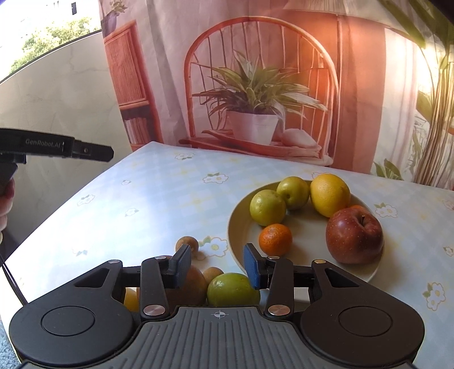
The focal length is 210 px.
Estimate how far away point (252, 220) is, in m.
0.277
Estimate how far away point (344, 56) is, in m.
0.309
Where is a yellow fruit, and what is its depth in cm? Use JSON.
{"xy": [330, 194], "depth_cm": 23.8}
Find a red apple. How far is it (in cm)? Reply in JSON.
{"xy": [353, 231], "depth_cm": 17.0}
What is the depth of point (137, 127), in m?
0.698
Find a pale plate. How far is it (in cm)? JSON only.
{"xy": [306, 224], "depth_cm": 25.9}
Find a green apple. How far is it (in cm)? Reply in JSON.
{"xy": [267, 208], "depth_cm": 24.8}
